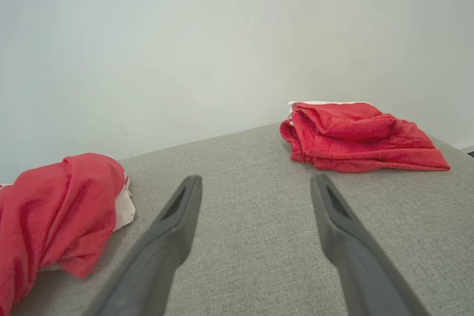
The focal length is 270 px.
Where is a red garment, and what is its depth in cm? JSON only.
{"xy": [346, 138], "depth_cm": 29.5}
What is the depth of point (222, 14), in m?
0.522
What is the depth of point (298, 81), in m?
0.607
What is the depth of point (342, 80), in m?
0.625
